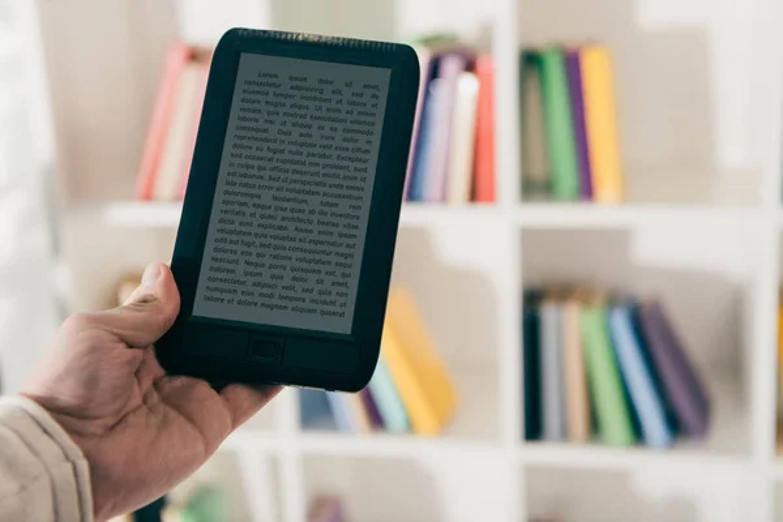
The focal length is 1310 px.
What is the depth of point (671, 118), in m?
2.036
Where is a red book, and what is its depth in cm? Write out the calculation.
Pixel: (161, 120)
Edges: (140, 199), (180, 43)
Apparent size = √((180 − 140)² + (199 − 43)²) = 161 px
Real size ≈ 24.0 cm
Depth = focal length × real size / apparent size = 1310 × 24.0 / 161 = 195.3 cm
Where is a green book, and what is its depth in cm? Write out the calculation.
Pixel: (559, 125)
Edges: (551, 47), (567, 200)
Apparent size = √((567 − 551)² + (200 − 47)²) = 154 px
Real size ≈ 21.9 cm
Depth = focal length × real size / apparent size = 1310 × 21.9 / 154 = 186.3 cm
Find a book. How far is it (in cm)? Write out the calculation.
Pixel: (600, 124)
Edges: (594, 46), (608, 202)
Apparent size = √((608 − 594)² + (202 − 46)²) = 157 px
Real size ≈ 22.2 cm
Depth = focal length × real size / apparent size = 1310 × 22.2 / 157 = 185.2 cm
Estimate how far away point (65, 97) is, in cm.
198.9
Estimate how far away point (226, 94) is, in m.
1.428
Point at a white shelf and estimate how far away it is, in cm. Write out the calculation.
Pixel: (470, 212)
Edges: (68, 212), (778, 217)
Apparent size = √((778 − 68)² + (217 − 212)²) = 710 px
Real size ≈ 101.0 cm
Depth = focal length × real size / apparent size = 1310 × 101.0 / 710 = 186.4 cm
